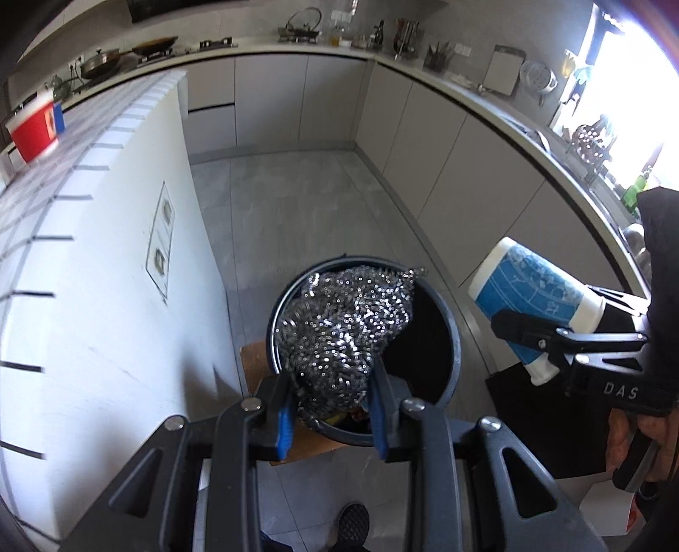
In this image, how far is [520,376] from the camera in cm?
77.4

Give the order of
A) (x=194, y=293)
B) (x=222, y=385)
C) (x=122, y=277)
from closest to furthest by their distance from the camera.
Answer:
(x=122, y=277), (x=194, y=293), (x=222, y=385)

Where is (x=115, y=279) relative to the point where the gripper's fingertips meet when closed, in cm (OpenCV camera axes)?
(-19.5, -4.4, 4.4)

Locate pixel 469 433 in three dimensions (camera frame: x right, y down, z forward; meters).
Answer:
(0.045, 0.046, 0.065)

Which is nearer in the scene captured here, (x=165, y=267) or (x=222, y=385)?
(x=165, y=267)

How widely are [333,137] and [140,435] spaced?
195.8cm

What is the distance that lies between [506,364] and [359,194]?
123.1cm

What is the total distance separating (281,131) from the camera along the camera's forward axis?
1510 millimetres

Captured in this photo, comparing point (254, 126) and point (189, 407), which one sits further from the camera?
point (254, 126)

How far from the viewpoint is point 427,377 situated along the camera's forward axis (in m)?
0.342

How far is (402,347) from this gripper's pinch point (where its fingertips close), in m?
0.323

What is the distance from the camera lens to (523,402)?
0.749 meters

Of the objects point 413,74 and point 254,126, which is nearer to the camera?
point 413,74

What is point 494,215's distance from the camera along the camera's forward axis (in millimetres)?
825

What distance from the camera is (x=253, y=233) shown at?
121.9 cm

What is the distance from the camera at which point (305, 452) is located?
41.4 centimetres

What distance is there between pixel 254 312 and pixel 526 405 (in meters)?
1.173

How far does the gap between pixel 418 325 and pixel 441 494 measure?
34.9 centimetres

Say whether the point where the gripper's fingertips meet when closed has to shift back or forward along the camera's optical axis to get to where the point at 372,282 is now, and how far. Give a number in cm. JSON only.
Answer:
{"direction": "back", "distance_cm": 1.8}

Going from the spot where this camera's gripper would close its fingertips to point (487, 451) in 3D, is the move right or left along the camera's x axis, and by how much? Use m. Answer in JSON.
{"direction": "right", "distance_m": 0.044}

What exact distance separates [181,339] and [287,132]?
1.654 metres

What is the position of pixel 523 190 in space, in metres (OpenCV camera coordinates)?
(0.661, -0.338, 0.661)

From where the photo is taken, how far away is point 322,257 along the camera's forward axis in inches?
47.38

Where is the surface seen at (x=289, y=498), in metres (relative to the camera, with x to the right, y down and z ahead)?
(-0.142, 0.708, 0.660)

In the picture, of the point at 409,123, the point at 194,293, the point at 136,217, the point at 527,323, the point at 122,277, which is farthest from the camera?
the point at 409,123

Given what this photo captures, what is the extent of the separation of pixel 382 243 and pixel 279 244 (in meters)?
0.524

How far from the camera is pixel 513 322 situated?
120mm
